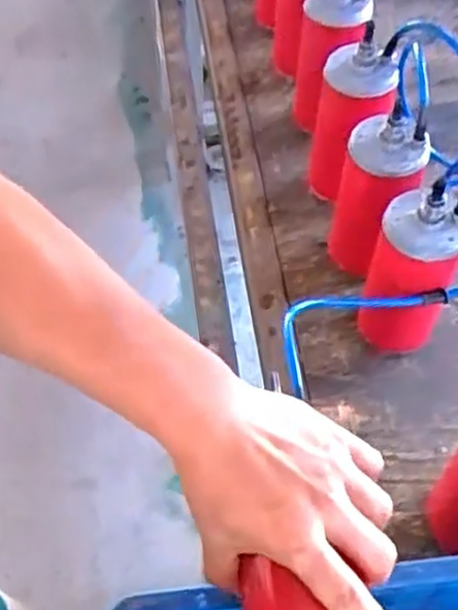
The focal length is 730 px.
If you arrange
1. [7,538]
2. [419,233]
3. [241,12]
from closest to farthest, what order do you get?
[419,233] < [241,12] < [7,538]

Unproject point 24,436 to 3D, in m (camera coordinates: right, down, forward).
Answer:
(-0.419, 0.269, 1.479)

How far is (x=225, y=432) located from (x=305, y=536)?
7.1 cm

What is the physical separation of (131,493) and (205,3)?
0.899m

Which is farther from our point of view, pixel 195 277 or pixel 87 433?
pixel 87 433

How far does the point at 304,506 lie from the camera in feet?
1.301

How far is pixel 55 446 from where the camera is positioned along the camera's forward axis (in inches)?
58.01

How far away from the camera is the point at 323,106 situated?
2.558ft

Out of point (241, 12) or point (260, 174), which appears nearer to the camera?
point (260, 174)

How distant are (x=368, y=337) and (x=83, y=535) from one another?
0.890 meters

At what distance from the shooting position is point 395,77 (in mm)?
742

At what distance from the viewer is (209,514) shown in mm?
421

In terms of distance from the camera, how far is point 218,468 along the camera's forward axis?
1.340ft

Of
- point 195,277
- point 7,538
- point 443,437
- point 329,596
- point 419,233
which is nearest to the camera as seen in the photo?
point 329,596

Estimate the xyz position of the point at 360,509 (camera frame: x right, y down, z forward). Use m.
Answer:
(0.078, 0.122, 0.431)

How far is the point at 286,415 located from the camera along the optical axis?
43.4 centimetres

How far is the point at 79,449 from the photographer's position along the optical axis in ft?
4.825

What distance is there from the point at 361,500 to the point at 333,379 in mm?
317

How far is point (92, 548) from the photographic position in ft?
4.568

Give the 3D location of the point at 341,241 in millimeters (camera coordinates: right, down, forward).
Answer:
(129, -72, 838)

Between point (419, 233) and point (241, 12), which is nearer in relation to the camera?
point (419, 233)

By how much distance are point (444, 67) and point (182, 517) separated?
0.927 m

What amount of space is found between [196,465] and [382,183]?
47.5 cm
